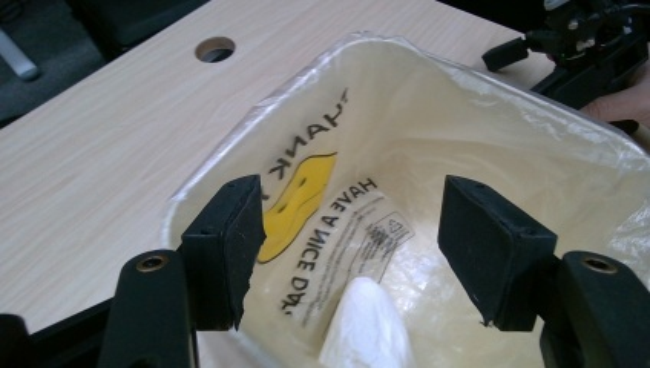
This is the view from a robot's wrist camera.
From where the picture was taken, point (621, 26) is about 24.5 centimeters away.
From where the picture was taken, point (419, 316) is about 23.7 centimeters away.
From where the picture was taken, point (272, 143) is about 16.3 centimeters away.
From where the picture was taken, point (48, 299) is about 25.3 centimeters away.
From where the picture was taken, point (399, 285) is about 24.8 centimeters away.
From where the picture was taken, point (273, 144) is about 16.5 centimeters away.
